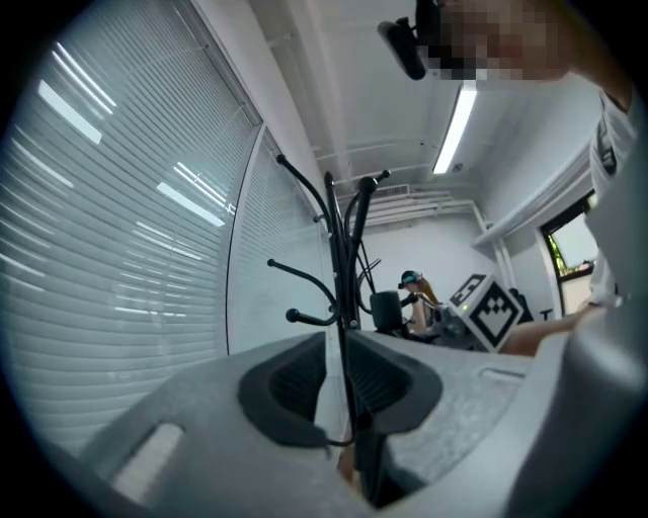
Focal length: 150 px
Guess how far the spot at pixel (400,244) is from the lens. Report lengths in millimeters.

Maybe 2846 mm.

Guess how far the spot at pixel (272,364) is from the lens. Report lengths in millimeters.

Maybe 61 mm.

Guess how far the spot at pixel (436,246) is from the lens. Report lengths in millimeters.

Maybe 2618 mm.

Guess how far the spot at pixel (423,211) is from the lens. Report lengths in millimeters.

Maybe 2686 mm.

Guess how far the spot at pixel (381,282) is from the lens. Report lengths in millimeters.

Maybe 2786 mm.

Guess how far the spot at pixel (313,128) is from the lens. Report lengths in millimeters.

Maybe 1834 mm.

